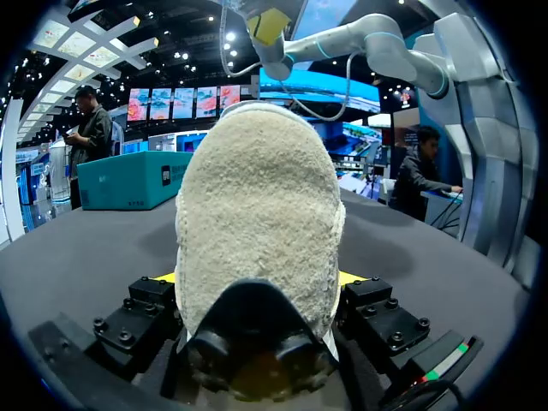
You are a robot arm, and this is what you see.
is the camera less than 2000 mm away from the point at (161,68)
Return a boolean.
false
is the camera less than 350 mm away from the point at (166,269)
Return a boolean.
true
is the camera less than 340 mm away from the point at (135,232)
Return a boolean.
true
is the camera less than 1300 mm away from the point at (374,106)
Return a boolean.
false
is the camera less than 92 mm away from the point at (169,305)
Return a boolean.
true
